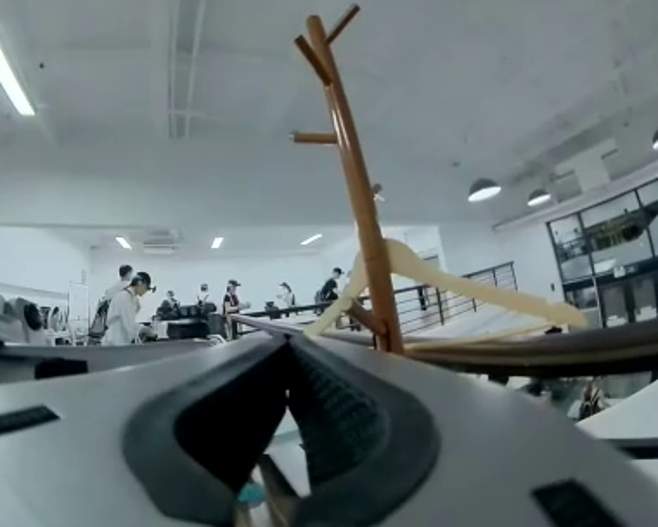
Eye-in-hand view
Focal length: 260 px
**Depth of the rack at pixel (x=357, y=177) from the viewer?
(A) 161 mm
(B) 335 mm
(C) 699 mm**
(B)

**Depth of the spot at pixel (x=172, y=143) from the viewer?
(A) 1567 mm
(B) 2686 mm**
(B)

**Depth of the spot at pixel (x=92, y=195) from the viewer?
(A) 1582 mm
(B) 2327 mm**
(B)

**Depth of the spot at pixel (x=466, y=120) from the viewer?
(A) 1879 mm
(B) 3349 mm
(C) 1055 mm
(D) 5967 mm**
(B)

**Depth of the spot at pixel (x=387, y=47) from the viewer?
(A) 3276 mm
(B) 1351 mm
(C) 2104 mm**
(C)

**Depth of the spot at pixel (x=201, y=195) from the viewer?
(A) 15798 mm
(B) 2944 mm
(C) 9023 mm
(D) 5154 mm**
(B)

